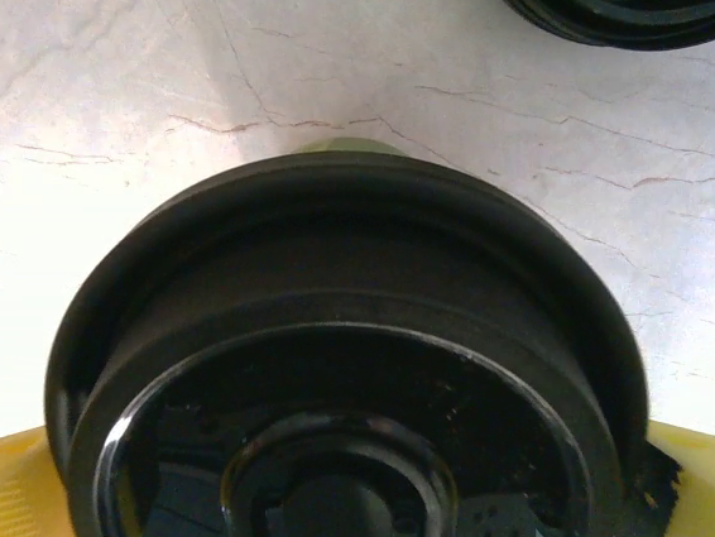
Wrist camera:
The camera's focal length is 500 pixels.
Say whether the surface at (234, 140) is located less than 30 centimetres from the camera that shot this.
yes
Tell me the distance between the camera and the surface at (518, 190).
roughly 17.1 centimetres
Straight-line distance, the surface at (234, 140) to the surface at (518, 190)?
roughly 9.8 centimetres
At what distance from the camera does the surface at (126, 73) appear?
roughly 15.4 centimetres
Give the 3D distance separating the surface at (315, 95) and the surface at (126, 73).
roughly 6.0 centimetres
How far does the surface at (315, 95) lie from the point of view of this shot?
roughly 15.7 centimetres
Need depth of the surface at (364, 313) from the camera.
roughly 5.5 centimetres
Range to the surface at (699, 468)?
roughly 7.1 centimetres
